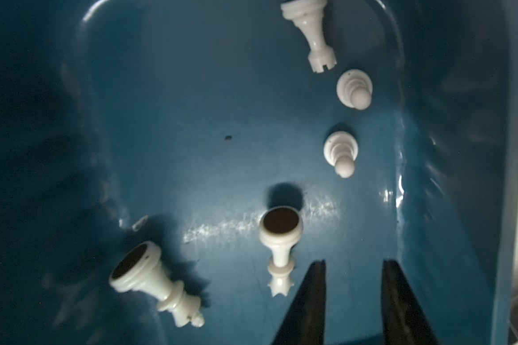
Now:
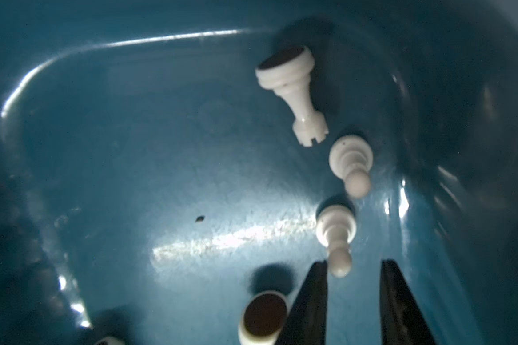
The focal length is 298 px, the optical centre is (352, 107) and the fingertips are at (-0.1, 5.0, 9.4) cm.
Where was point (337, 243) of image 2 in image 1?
[341, 153]
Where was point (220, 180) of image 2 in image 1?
[246, 104]
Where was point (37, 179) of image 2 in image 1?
[98, 97]
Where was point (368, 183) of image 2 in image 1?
[368, 101]
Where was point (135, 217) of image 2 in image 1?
[174, 134]
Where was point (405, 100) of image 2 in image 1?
[399, 41]
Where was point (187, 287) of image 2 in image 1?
[214, 200]
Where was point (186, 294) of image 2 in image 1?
[213, 207]
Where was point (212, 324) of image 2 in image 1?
[233, 236]
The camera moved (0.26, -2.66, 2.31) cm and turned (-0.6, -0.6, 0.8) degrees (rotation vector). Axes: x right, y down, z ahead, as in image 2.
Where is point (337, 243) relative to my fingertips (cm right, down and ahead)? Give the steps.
Match in image 1: (341, 153)
Lens distortion: small
Corrected for the turn = (341, 153) rotated by (0.6, 0.6, -0.8) degrees = (345, 150)
Shift in y = 150 - 243 = -93 px
Pixels from centre = 150 - 107 = 43 px
Depth = (focal length * move down - pixels from centre * move ahead) / shift = (298 * (-2.66) - 43 * 2.31) / (-93) = (-792.68 - 99.33) / (-93) = -892.01 / (-93) = 9.6 cm
Right of the camera: about -0.5 cm
Down from the camera: about 4.1 cm
From the fingertips = (right, down, depth) - fingertips = (-0.5, 4.1, 9.6) - (-0.1, 5.0, 9.4) = (-0.4, -0.9, 0.2) cm
Is that point where the fingertips would close? maybe
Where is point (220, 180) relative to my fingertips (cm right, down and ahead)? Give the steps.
Match in image 1: (246, 104)
Lens distortion: small
Corrected for the turn = (246, 104) rotated by (0.6, 0.6, -0.8) degrees = (249, 102)
Shift in y = 102 - 180 = -78 px
Pixels from centre = 102 - 107 = -5 px
Depth = (focal length * move down - pixels from centre * move ahead) / shift = (298 * (-2.66) - (-5) * 2.31) / (-78) = (-792.68 - (-11.55)) / (-78) = -781.13 / (-78) = 10.0 cm
Right of the camera: about -4.4 cm
Down from the camera: about 2.3 cm
From the fingertips = (right, down, depth) - fingertips = (-4.4, 2.3, 10.0) - (-0.1, 5.0, 9.4) = (-4.3, -2.7, 0.6) cm
Is that point where the fingertips would close? no
